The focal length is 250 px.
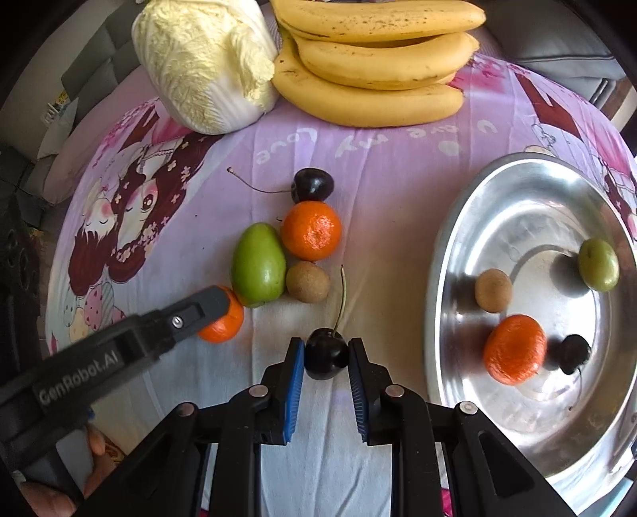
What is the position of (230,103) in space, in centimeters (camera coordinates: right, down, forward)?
(-7.6, -14.6, 15.2)

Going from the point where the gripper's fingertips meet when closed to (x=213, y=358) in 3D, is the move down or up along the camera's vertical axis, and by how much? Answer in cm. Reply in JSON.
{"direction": "down", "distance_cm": 2.1}

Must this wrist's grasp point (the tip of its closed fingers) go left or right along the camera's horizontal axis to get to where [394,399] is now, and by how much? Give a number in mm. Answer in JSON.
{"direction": "right", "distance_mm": 22}

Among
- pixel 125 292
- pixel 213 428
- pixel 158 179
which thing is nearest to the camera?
pixel 213 428

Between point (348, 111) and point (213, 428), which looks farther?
point (348, 111)

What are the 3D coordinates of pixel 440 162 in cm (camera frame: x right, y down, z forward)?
(8.8, -8.9, 15.3)

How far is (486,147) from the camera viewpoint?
0.146m

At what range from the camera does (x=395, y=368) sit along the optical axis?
0.135 m

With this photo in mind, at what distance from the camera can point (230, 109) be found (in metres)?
0.158

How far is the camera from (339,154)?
173 mm

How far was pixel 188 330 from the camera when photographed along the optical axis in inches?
4.13

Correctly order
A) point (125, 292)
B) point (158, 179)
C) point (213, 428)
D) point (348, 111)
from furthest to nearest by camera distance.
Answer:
point (158, 179)
point (125, 292)
point (348, 111)
point (213, 428)

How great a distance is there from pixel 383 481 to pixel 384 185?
20.4 cm

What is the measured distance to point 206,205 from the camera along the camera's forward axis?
18.9 cm

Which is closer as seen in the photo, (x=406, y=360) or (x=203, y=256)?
(x=406, y=360)

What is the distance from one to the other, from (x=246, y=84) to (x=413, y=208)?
144 mm

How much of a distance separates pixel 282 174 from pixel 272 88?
0.303ft

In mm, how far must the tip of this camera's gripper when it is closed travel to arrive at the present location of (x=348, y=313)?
29

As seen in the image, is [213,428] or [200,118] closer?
[213,428]

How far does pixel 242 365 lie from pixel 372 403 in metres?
0.113

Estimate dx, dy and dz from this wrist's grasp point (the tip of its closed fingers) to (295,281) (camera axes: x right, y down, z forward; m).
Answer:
(-0.018, -0.036, 0.015)

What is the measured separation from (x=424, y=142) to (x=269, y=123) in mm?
140

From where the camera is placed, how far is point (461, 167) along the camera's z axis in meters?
0.148

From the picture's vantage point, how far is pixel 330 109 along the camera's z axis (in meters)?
0.162

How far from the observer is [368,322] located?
0.475 feet

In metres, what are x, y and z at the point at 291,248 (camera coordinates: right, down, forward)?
(-0.019, -0.019, 0.145)

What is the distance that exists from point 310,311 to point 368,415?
0.300ft
